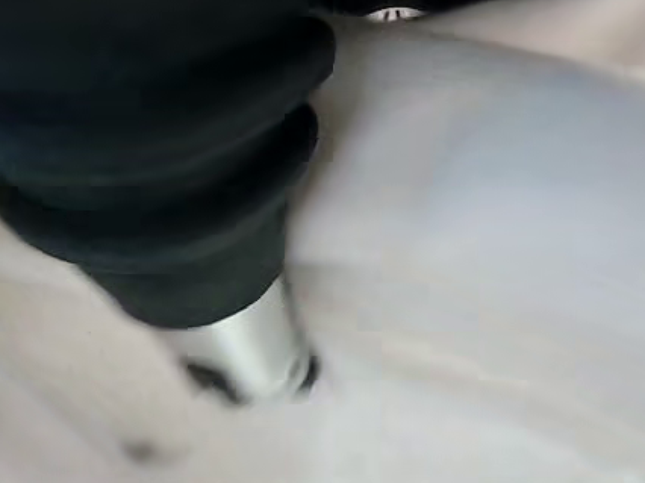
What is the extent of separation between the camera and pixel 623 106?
0.082 m

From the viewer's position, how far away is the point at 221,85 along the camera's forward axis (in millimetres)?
57

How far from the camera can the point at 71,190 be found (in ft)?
0.199

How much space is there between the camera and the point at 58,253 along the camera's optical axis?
0.066 m

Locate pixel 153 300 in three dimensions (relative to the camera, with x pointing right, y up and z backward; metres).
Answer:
(-0.025, -0.009, -0.074)

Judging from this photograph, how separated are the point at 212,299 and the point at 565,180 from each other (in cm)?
6.5

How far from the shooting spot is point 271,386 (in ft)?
0.327

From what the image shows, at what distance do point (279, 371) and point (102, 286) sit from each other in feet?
0.128

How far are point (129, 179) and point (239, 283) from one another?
24 millimetres

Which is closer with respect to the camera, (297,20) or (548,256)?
(297,20)

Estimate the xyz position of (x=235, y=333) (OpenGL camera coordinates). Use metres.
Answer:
(-0.015, -0.016, -0.081)

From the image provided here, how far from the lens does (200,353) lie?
0.084m

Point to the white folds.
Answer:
[548, 274]

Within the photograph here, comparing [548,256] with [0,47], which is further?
[548,256]

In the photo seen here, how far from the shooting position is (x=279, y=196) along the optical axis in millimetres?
65

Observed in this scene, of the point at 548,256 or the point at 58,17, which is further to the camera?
the point at 548,256

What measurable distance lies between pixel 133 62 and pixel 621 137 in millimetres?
79

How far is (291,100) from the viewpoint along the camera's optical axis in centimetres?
6.2
